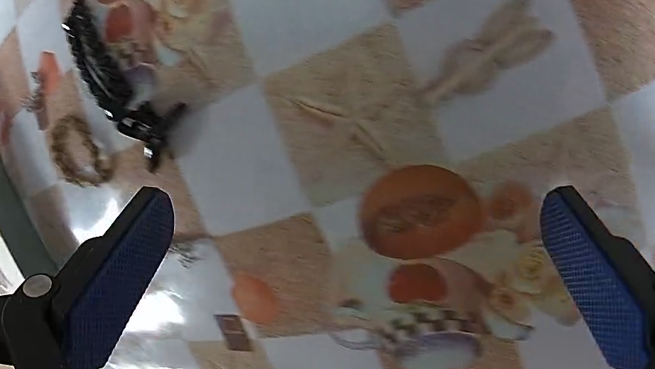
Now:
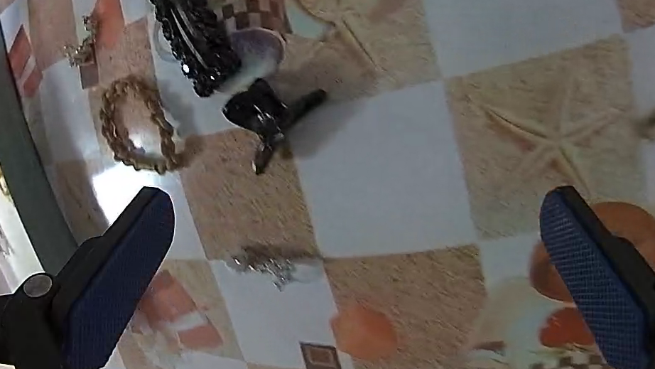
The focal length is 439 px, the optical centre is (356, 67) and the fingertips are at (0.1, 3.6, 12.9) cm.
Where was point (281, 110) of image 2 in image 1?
[158, 122]
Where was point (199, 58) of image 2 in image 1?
[107, 93]
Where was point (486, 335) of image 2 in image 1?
[343, 293]
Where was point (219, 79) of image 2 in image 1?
[120, 106]
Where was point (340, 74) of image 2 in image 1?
[193, 88]
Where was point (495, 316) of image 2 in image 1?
[344, 275]
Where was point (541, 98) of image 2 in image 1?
[333, 84]
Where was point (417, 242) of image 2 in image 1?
[270, 214]
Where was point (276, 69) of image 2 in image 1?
[154, 92]
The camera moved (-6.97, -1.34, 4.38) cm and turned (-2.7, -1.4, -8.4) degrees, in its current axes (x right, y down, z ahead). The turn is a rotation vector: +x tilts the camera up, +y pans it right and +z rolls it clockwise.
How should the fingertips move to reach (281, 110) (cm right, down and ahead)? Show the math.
In image 1: (158, 122)
Lens distortion: too large to triangulate
Estimated depth ≈ 16.7 cm
Right of the camera = (x - centre x) · depth / focal length = (281 - 356) · 16.7 / 439 = -2.9 cm
Down from the camera = (y - centre y) · depth / focal length = (110 - 67) · 16.7 / 439 = 1.6 cm
From the fingertips = (right, down, depth) - fingertips = (-2.9, 1.6, 16.7) - (0.1, 3.6, 12.9) = (-3.0, -2.0, 3.8) cm
Between the fingers? no
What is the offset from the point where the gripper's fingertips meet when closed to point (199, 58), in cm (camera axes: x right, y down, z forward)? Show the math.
In image 1: (107, 93)
Lens distortion: too large to triangulate
Estimated depth ≈ 18.1 cm
Right of the camera ≈ -6.8 cm
Down from the camera ≈ -0.4 cm
From the fingertips = (right, down, depth) - fingertips = (-6.8, -0.4, 18.1) - (0.1, 3.6, 12.9) = (-6.9, -4.0, 5.2) cm
Between the fingers? no
